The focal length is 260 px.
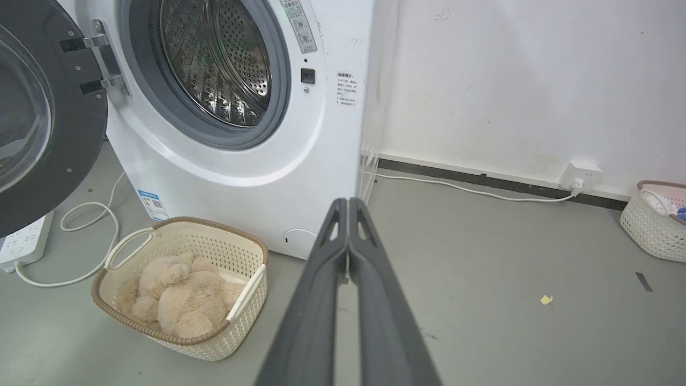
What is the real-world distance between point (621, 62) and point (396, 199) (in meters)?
0.738

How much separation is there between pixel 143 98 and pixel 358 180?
1.561 ft

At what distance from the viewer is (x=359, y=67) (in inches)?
14.49

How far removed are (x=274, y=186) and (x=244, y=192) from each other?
0.272 feet

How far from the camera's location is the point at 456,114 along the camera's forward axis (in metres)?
0.881

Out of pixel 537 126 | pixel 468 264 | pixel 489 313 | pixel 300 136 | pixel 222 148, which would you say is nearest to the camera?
pixel 300 136

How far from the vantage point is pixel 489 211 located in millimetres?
897

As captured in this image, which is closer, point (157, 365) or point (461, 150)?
point (157, 365)

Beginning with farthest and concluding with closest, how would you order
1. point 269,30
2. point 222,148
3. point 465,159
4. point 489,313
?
point 465,159, point 489,313, point 222,148, point 269,30

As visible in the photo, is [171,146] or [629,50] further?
[629,50]

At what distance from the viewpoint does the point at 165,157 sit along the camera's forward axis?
591mm

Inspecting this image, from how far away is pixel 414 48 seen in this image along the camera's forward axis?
31.57 inches

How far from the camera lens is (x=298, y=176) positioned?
0.514 meters

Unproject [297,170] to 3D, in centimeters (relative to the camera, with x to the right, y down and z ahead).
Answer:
(-8.6, -3.7, 50.7)

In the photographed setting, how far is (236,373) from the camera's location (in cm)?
50.1

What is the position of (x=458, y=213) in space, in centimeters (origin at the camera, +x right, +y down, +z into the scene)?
(39.4, 8.0, 88.5)

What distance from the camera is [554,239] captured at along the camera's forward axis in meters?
0.802

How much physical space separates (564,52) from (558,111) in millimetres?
176

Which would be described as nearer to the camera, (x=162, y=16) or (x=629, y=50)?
(x=162, y=16)

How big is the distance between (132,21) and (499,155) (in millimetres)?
1058

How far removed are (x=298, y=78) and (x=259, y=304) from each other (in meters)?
0.455

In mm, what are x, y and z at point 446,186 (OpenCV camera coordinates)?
(400, -15, 1005)

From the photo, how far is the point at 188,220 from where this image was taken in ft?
2.008
